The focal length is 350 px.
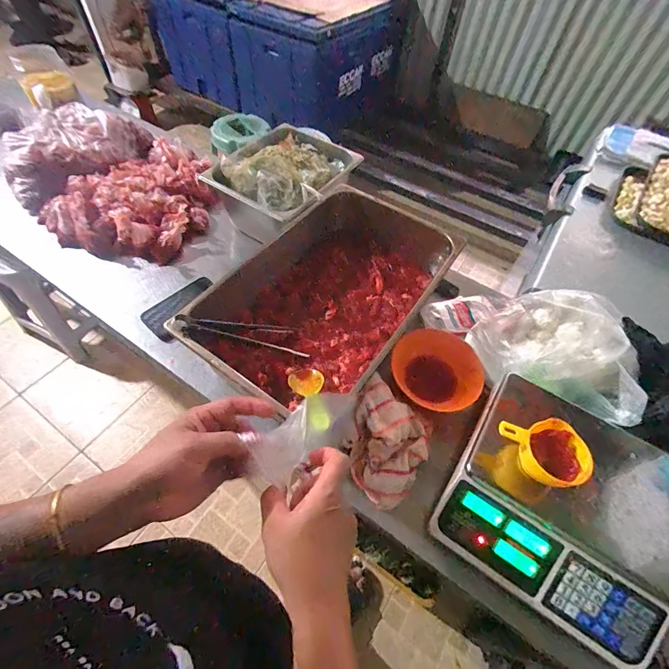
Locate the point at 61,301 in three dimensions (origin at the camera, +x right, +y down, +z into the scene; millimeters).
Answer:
(-1173, -141, 1522)

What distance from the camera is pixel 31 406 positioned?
1407mm

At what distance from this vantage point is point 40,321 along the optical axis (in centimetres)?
149.7

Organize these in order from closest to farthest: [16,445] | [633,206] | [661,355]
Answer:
[661,355]
[633,206]
[16,445]

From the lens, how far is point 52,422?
1.387 meters

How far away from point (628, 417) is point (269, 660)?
61.9 cm

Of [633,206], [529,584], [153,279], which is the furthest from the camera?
[633,206]

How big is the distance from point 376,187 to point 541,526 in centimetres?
197.0

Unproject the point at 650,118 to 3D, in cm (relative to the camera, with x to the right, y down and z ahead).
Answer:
(176.5, -120.5, 197.8)

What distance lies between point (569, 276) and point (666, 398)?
0.384 metres

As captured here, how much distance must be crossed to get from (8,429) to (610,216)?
2152 millimetres

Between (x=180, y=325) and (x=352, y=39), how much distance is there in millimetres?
1994

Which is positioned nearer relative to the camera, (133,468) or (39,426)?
(133,468)

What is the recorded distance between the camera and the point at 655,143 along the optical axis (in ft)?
3.928

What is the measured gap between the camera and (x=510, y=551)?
51.2 centimetres

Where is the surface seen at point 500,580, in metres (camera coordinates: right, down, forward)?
(0.242, 0.358, 0.516)

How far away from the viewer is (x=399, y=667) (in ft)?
3.542

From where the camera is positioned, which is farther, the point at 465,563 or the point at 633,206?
the point at 633,206

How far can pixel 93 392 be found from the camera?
4.732ft

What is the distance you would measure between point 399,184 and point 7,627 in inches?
86.99

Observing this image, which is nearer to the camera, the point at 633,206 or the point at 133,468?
the point at 133,468

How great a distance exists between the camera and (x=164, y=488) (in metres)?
0.320

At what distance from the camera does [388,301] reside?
0.760m
